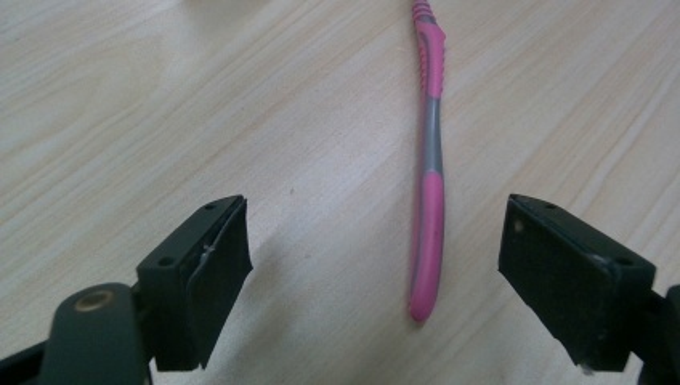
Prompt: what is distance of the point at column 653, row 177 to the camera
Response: That's 13.7 centimetres.

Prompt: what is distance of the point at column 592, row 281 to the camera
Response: That's 6.4 centimetres.

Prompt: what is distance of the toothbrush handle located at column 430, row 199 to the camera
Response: That's 11.9 centimetres.

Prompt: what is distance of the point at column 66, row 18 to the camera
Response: That's 15.0 centimetres.

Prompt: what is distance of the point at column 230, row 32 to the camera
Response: That's 15.1 centimetres.

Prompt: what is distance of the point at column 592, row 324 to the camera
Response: That's 6.4 centimetres.

